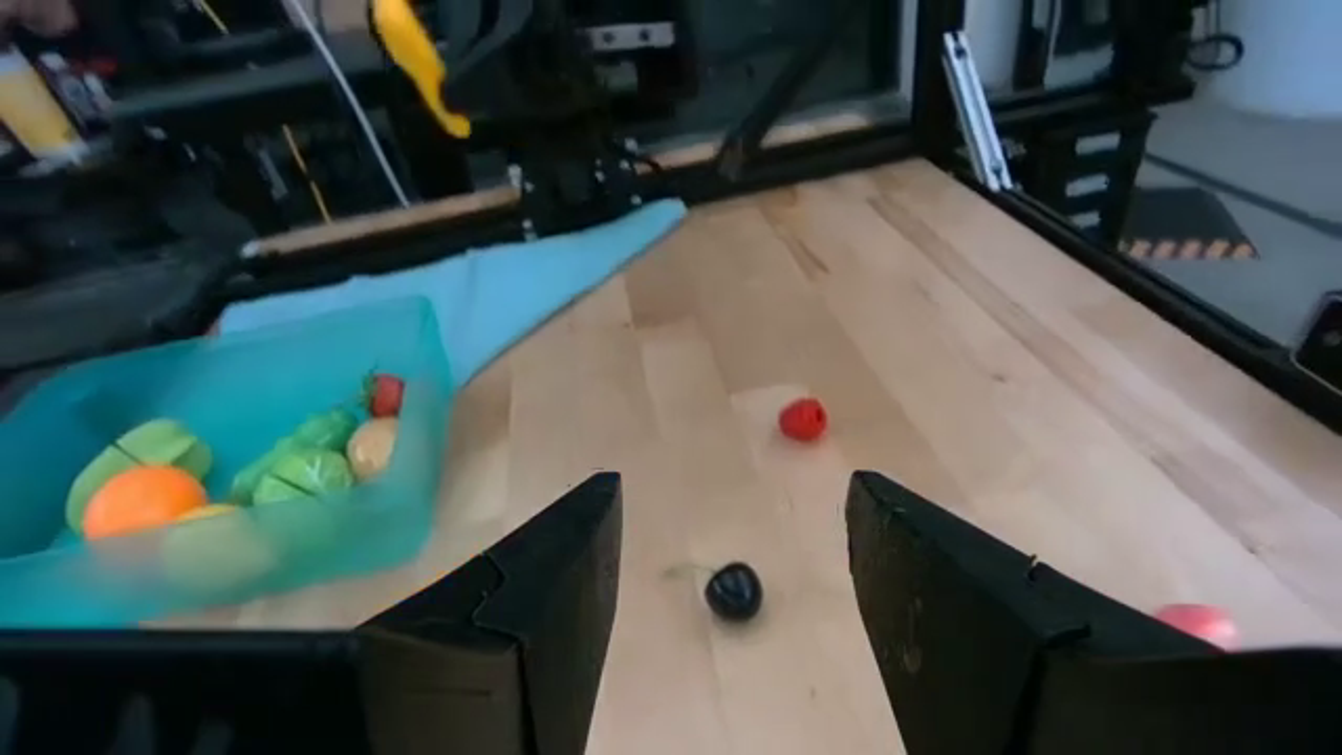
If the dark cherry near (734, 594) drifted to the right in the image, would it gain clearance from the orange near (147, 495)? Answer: yes
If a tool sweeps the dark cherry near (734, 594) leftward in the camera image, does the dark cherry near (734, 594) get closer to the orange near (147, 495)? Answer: yes
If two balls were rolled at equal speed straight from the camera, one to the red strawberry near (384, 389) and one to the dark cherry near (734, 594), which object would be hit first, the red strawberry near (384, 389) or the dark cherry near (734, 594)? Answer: the dark cherry
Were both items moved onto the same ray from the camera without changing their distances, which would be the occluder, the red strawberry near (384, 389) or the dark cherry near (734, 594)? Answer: the dark cherry
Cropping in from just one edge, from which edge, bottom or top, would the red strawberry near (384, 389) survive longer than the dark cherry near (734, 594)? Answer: bottom
